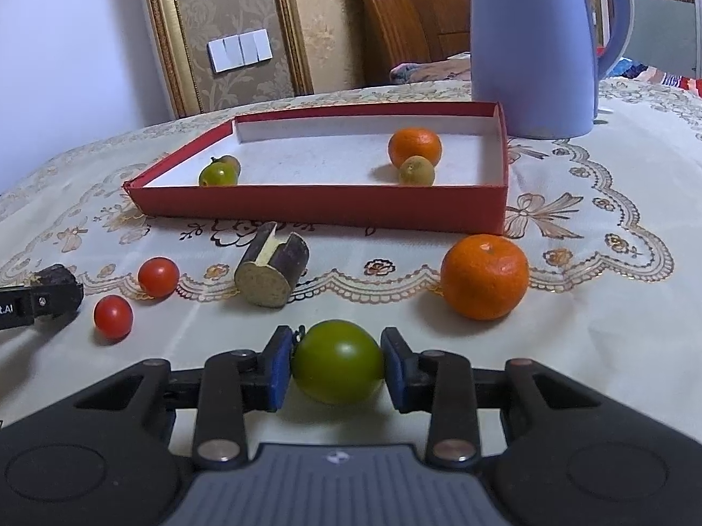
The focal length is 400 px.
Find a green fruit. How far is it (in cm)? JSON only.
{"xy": [338, 362], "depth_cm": 11.9}
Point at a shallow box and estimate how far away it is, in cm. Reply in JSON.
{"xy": [316, 206], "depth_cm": 27.6}
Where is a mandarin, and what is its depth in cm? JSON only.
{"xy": [414, 146], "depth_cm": 30.9}
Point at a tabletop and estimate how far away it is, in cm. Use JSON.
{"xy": [617, 327], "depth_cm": 15.7}
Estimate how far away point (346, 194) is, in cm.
26.0
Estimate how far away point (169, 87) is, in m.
0.936
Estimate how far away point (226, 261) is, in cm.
26.9
